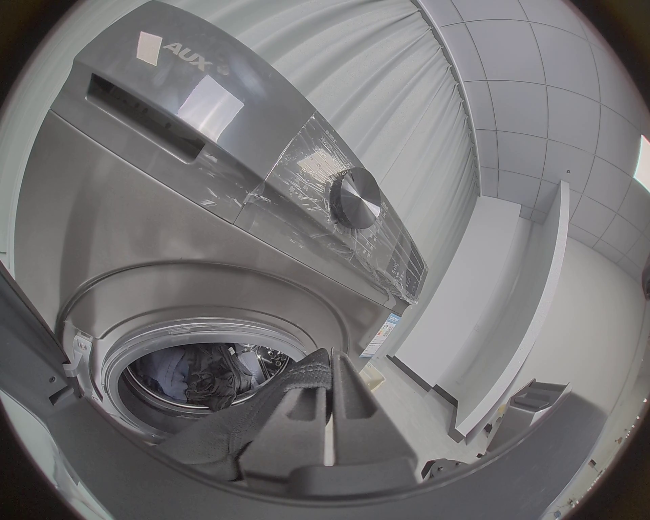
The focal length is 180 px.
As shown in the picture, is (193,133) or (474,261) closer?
(193,133)

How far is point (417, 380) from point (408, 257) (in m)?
2.423

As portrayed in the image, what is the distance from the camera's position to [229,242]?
0.124m

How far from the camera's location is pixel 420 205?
1169mm

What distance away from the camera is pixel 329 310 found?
224mm

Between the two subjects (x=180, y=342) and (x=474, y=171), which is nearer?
(x=180, y=342)

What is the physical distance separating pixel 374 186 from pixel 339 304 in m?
0.147

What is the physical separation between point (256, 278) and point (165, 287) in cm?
8.1

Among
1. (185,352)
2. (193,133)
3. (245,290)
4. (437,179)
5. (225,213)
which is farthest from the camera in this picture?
(437,179)

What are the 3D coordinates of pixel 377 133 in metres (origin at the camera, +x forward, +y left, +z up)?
(0.756, -0.265, 0.640)

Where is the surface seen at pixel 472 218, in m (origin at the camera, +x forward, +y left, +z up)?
(2.146, -2.226, 0.617)

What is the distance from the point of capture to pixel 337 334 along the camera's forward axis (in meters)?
0.254

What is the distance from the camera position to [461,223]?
194.7cm

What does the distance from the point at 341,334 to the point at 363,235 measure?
0.520 feet

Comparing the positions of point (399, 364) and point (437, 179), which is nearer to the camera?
point (437, 179)

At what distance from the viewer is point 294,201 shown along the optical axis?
13.1cm

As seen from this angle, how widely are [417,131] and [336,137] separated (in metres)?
1.206

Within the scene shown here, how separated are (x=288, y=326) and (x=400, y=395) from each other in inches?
74.73

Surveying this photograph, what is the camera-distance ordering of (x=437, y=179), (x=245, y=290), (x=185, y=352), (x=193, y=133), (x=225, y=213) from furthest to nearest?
(x=437, y=179), (x=185, y=352), (x=245, y=290), (x=225, y=213), (x=193, y=133)

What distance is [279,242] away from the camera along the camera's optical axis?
14.5 centimetres

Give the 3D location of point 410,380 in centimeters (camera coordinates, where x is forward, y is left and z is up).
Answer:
(180.4, -107.7, -151.7)

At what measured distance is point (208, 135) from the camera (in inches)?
3.22

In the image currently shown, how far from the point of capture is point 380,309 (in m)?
0.286
